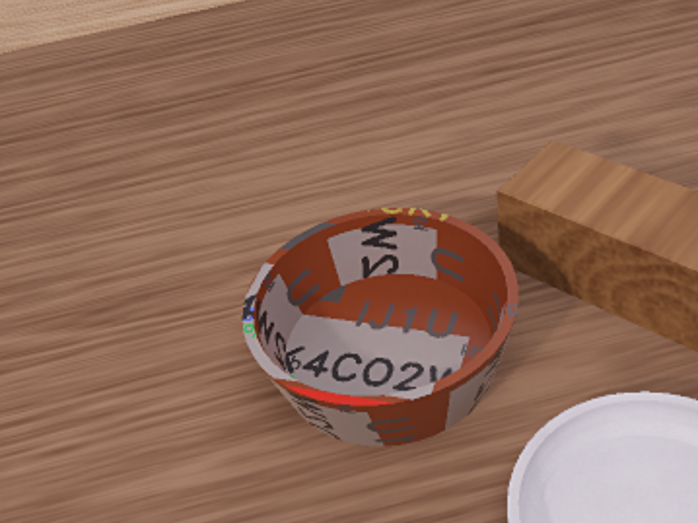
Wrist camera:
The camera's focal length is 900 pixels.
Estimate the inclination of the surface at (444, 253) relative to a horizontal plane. 76°
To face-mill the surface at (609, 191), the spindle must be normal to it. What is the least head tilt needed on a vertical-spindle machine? 0°
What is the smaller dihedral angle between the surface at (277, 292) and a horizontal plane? 77°
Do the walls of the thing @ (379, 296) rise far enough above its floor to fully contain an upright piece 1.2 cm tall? yes
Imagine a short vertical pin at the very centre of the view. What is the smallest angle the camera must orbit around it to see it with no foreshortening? 41°
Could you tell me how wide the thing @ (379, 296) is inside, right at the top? 7.9 cm
